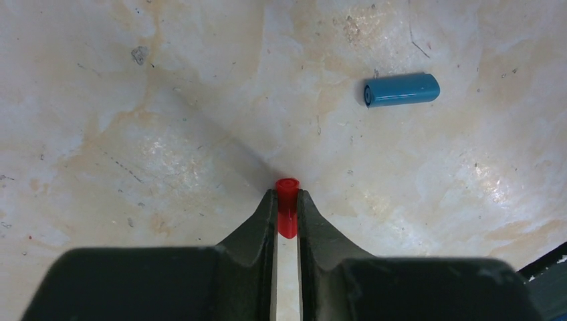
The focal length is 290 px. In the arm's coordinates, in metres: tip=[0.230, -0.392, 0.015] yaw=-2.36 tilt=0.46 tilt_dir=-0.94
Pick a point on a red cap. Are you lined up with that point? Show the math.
Red cap: at (288, 184)
Where the gripper would land: (288, 198)
Offset right in the picture ≈ 0.000 m
Offset up in the picture ≈ 0.010 m
Picture right, in the arm's axes = (cos(yaw), sin(yaw)) = (cos(-2.36), sin(-2.36)) = (-0.710, -0.704)
Picture up, in the arm's axes = (-sin(yaw), cos(yaw)) = (0.704, -0.710)
Move = offset right · picture right + offset up · picture up = 0.000 · (-0.710, -0.704) + 0.010 · (0.704, -0.710) = (0.007, -0.007) m
New position = tip + move = (0.230, -0.392) + (0.007, -0.007) = (0.237, -0.399) m
Length of the move = √(0.007² + (-0.007)²) = 0.010 m
Lined up (within 0.02 m)? 0.010 < 0.02, so yes
